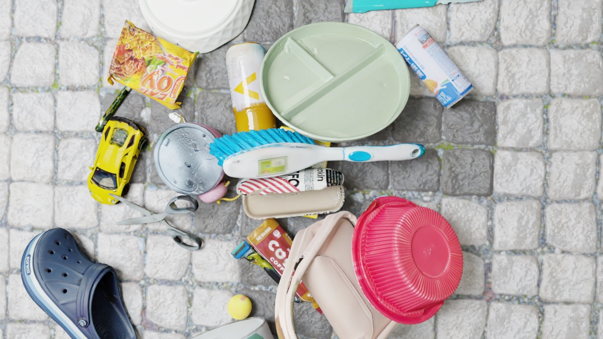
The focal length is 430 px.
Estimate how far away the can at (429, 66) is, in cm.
68.5
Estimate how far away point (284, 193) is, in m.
0.629
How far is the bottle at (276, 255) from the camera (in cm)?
70.4
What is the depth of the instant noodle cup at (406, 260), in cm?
63.5
